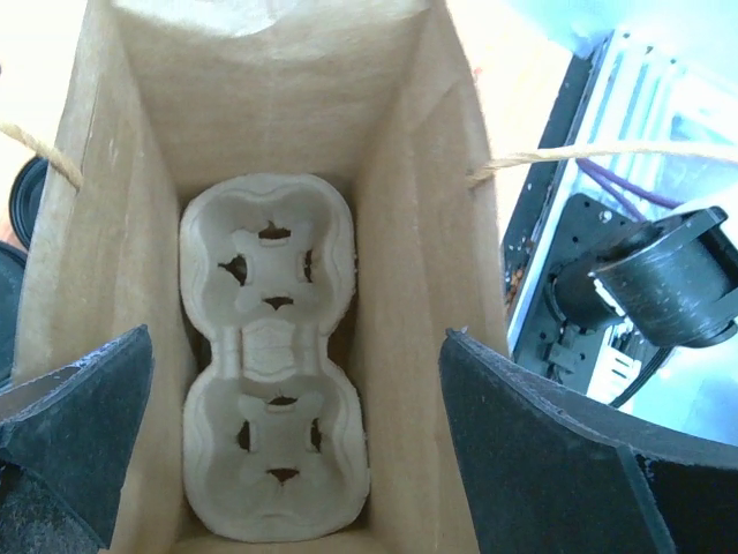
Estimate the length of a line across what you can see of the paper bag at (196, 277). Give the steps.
Real span ≈ 14.2 cm
Edges: (27, 277), (501, 277)
Span in pixels = 501 - 27 = 474 px
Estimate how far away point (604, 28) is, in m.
0.545
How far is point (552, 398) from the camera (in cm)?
9.4
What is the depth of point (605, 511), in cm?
7.0
